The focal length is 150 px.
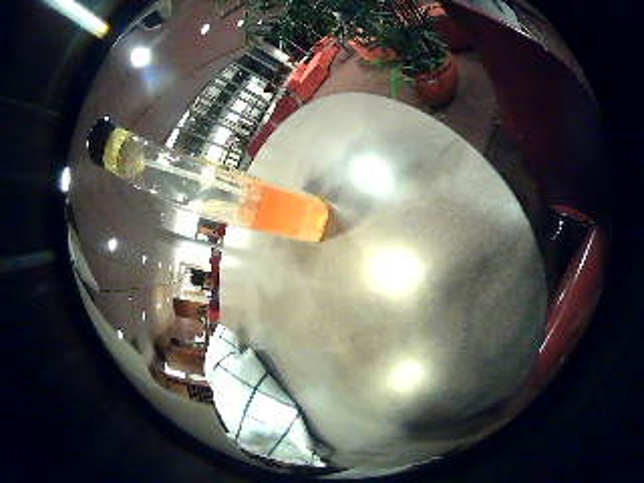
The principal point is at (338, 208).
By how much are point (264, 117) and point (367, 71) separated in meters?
3.626

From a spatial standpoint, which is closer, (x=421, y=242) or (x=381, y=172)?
(x=421, y=242)

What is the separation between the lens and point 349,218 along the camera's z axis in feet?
0.364

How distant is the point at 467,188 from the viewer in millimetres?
61

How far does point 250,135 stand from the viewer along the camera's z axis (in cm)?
392.2

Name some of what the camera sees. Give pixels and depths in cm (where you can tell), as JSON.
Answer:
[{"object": "pale checked cloth", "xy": [252, 403]}, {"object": "spray bottle", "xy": [252, 202], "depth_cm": 8.3}, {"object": "round grey table", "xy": [413, 282], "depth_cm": 6.8}, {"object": "potted plant", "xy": [429, 71]}]

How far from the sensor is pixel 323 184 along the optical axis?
147 mm

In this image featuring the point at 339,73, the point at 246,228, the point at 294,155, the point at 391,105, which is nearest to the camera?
the point at 246,228

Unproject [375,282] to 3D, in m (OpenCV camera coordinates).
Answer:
(0.019, 0.047, 0.082)

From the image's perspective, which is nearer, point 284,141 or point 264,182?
point 264,182

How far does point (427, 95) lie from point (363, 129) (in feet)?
3.473

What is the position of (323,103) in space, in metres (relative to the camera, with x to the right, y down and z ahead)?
(-0.033, -0.158, 0.214)

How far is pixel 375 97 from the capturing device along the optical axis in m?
0.129

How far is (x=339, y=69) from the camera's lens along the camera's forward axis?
8.777ft

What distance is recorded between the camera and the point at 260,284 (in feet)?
0.618

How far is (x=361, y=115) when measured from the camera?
13.6 cm

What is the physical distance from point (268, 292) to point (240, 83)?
566.7 cm

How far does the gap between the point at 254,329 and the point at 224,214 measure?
233mm
